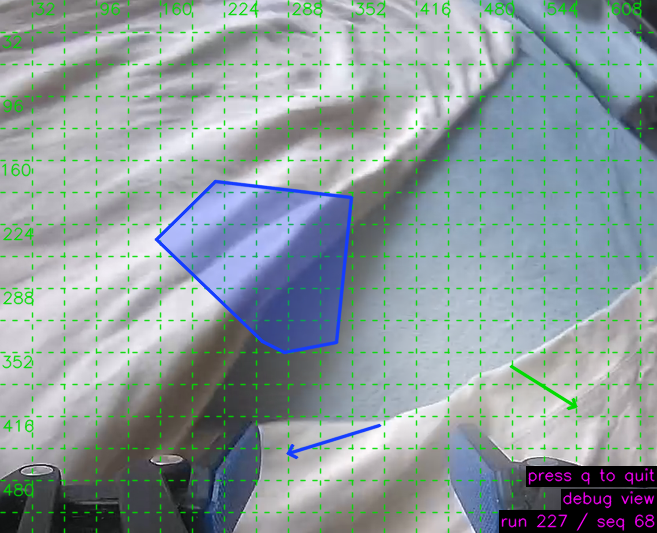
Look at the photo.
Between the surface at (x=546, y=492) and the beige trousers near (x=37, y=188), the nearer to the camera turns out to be the surface at (x=546, y=492).
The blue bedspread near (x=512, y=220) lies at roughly 36.8 cm from the camera.
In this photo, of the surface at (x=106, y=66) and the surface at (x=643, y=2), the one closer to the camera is the surface at (x=106, y=66).
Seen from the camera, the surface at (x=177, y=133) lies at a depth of 27.0 cm.
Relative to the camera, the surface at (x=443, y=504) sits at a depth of 21.3 cm.
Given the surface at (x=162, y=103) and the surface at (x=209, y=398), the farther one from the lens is the surface at (x=162, y=103).
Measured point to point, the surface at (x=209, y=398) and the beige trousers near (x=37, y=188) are 10.9 cm apart.
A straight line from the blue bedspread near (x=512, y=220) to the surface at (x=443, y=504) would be 21.0 cm long.
